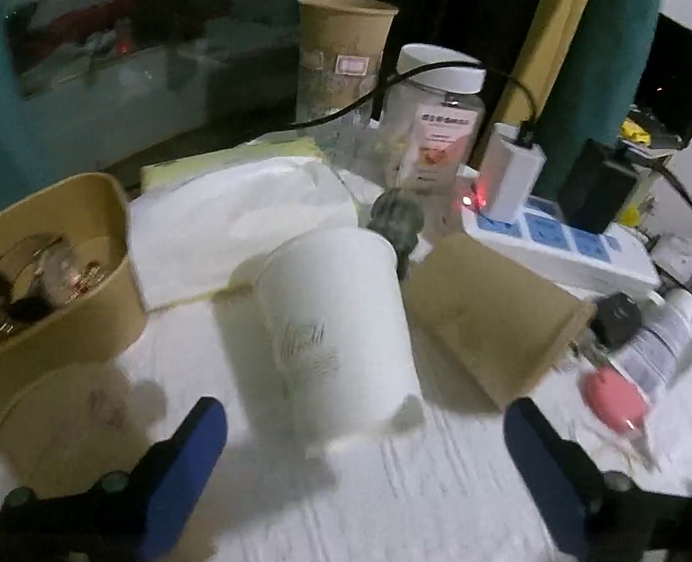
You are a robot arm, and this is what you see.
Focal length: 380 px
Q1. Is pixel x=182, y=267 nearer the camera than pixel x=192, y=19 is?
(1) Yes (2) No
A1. 1

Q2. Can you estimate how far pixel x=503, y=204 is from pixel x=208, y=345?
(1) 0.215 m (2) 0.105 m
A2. 1

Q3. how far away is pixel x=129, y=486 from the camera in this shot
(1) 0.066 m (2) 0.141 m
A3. 1

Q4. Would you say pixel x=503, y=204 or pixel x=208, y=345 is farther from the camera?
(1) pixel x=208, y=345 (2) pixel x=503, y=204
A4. 2

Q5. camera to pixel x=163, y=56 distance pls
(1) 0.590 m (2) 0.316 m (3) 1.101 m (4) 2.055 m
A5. 1

